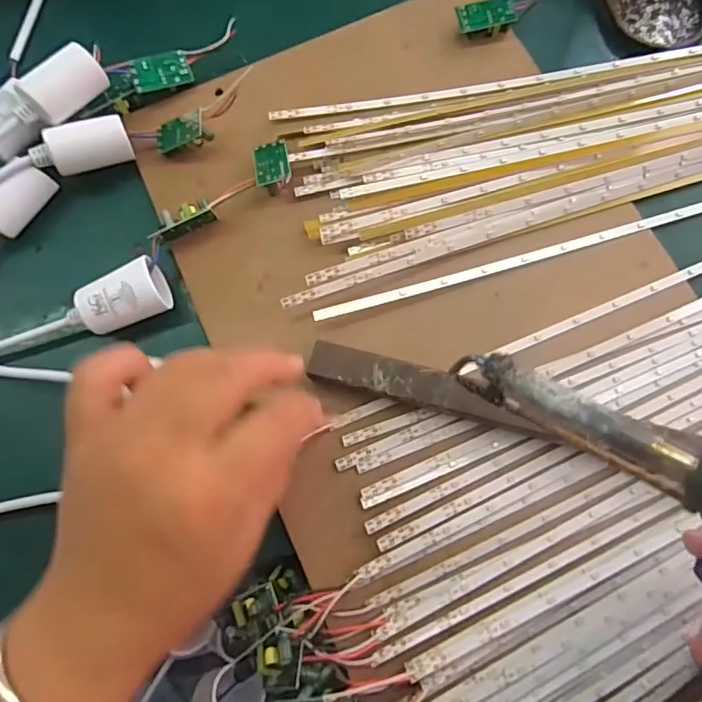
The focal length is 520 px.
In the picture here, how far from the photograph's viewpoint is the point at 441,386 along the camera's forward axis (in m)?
0.273

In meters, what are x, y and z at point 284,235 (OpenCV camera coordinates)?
(-0.039, -0.071, 0.312)

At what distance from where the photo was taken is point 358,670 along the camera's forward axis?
0.273 meters

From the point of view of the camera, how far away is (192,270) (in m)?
0.312

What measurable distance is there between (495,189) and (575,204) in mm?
49

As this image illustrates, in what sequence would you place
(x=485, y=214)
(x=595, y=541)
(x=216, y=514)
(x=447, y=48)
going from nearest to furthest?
(x=216, y=514) < (x=595, y=541) < (x=485, y=214) < (x=447, y=48)

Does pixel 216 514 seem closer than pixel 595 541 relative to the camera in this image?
Yes

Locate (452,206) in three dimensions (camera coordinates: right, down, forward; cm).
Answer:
(6.1, -8.7, 30.0)

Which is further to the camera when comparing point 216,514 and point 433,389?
point 433,389

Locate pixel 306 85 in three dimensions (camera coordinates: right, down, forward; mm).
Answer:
(-28, -174, 328)

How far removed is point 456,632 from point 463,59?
342 millimetres

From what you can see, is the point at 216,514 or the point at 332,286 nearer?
the point at 216,514

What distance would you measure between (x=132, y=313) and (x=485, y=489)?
21.5 cm

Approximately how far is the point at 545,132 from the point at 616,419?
0.201 metres

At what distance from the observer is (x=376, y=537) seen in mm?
275

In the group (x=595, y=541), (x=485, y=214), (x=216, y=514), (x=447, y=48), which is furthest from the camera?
(x=447, y=48)

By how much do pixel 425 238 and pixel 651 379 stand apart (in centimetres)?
14.9

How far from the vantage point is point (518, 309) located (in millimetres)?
296

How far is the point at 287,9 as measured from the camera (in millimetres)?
370

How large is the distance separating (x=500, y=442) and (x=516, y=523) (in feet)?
0.135

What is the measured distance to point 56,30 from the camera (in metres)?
0.354

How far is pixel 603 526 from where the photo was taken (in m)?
0.270

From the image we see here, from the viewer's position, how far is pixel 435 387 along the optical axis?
27.3 cm
